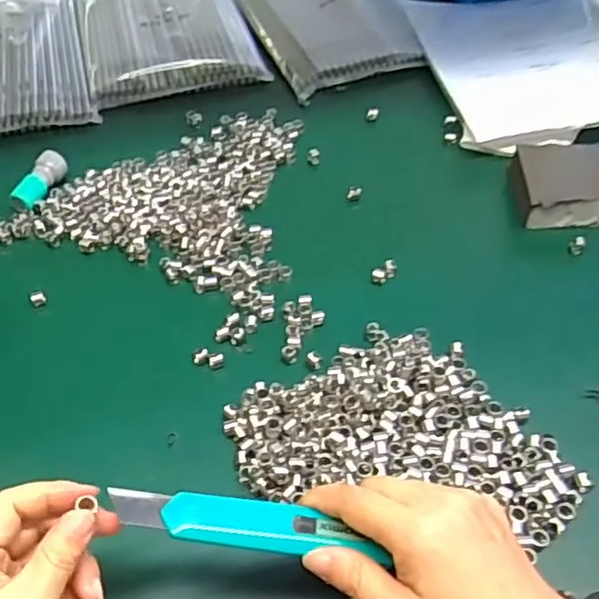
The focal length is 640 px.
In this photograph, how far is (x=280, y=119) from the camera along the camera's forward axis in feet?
2.172

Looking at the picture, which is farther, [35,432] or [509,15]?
[509,15]

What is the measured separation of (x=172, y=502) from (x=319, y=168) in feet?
1.280

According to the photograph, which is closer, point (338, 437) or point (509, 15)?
point (338, 437)

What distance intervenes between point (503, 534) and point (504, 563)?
1.5 centimetres

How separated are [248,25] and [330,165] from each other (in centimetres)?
25.8

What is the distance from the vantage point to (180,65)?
0.720 m

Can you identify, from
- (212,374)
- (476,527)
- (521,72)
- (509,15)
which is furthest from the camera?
(509,15)

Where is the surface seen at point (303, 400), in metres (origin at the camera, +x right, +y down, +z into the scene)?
(0.001, 0.067, 0.408)

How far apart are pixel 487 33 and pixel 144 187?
1.465 ft

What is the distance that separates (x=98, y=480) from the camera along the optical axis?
38.1 cm

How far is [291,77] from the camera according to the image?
2.327 feet

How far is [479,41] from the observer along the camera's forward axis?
774mm

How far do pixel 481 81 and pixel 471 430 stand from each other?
40.8 centimetres

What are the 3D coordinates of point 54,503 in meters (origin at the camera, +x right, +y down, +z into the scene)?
(-0.115, 0.096, 0.281)

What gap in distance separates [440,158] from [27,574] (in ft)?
1.698

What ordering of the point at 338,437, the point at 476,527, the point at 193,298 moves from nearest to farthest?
the point at 476,527 < the point at 338,437 < the point at 193,298

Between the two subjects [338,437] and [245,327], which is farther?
[245,327]

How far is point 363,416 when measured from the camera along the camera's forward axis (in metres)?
0.404

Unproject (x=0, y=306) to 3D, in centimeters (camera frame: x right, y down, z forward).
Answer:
(-23.6, 0.7, 49.5)

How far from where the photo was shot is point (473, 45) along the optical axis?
767 mm

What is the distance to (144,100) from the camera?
2.281 ft

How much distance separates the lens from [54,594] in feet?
0.849
